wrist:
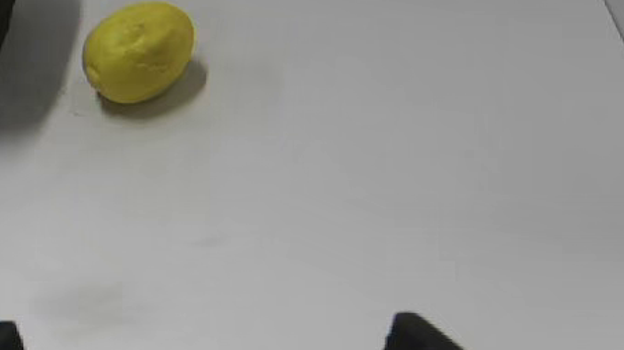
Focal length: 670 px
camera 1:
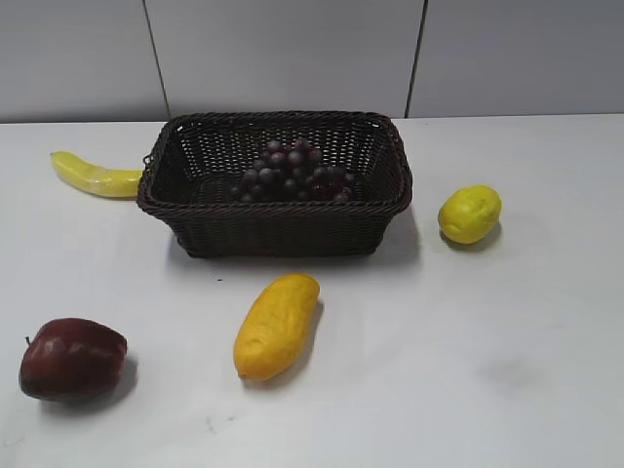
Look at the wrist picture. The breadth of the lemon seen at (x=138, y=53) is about 81 mm.
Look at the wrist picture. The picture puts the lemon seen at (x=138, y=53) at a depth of 435 mm.
